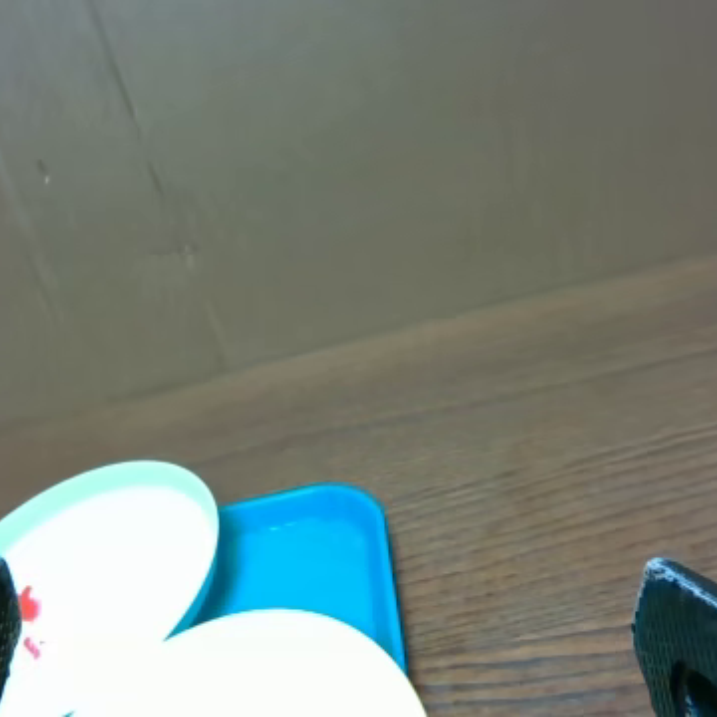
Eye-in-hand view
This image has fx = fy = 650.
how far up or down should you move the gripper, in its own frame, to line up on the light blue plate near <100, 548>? 8.6 inches down
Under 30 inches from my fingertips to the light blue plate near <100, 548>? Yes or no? yes
